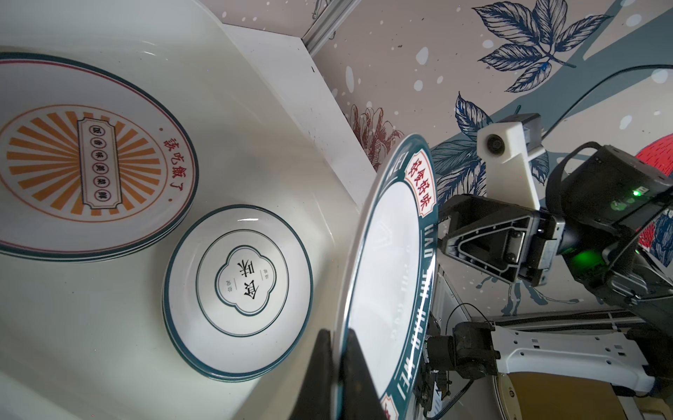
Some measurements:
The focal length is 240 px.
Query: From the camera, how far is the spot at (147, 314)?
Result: 22.6 centimeters
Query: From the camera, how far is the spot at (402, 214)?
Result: 16.9 centimeters
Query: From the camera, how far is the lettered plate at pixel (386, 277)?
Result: 16.0 centimeters
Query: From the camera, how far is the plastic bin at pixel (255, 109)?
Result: 34.5 centimeters
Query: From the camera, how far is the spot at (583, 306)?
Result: 64.7 centimeters
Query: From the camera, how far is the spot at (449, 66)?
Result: 56.2 centimeters
